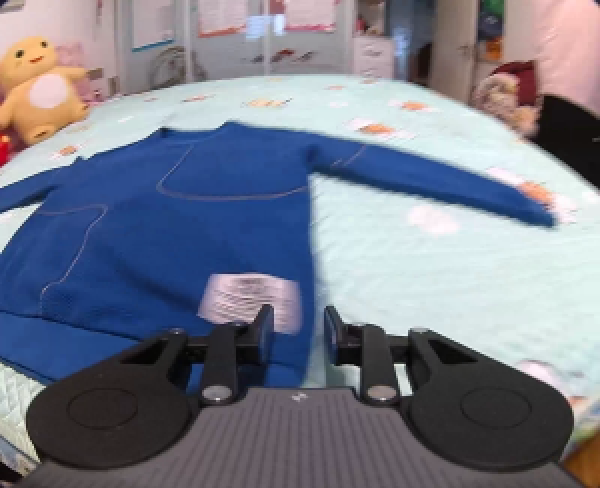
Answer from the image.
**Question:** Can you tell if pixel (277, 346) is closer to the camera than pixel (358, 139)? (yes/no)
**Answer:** yes

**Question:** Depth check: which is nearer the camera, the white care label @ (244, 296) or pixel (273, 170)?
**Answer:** the white care label @ (244, 296)

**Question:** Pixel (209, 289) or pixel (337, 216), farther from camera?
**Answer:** pixel (337, 216)

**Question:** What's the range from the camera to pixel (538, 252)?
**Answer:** about 228 mm

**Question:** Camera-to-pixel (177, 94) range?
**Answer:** about 1006 mm

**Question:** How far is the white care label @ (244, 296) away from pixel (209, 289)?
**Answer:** about 25 mm

